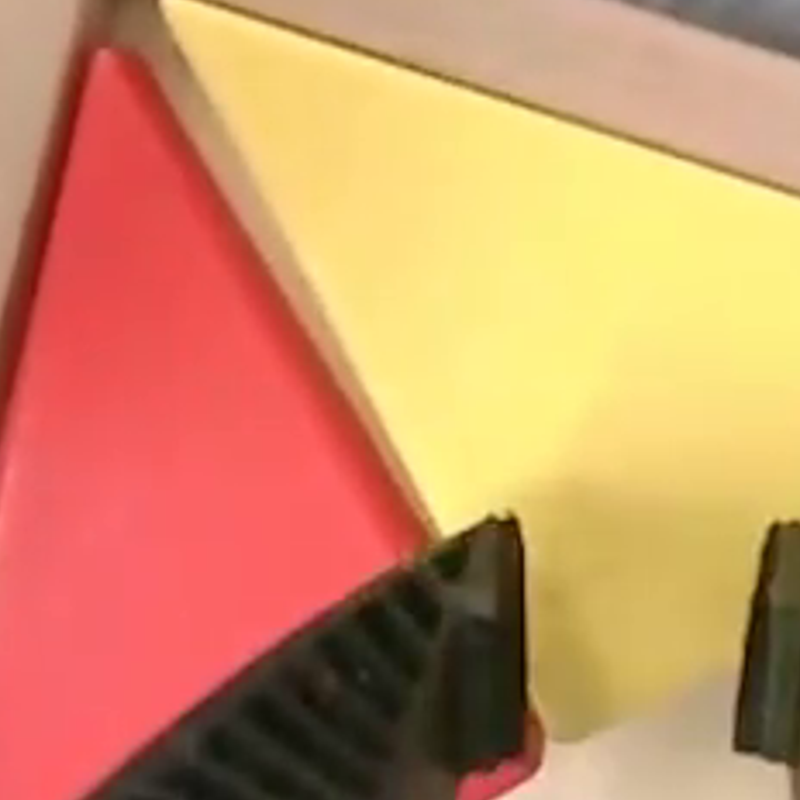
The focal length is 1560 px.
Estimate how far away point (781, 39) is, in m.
0.13
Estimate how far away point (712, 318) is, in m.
0.13
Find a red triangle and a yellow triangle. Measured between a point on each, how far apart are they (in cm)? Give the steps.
Red triangle: at (187, 494), depth ≈ 12.8 cm
Yellow triangle: at (625, 343), depth ≈ 12.7 cm
Gap across the image ≈ 3.8 cm
Depth gap = 12.8 - 12.7 = 0.1 cm
Total distance = sqrt(gap across the image^2 + depth gap^2) = sqrt(3.8^2 + 0.1^2) = 3.8 cm
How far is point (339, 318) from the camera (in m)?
0.13
